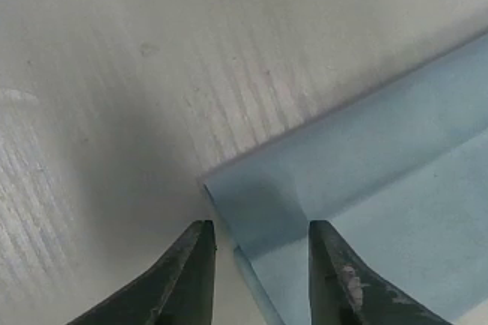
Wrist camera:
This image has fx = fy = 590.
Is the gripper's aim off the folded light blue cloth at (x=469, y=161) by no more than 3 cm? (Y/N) N.
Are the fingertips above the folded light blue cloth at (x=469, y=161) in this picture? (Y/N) N.
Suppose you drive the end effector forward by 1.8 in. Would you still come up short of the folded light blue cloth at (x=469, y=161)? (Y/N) N.
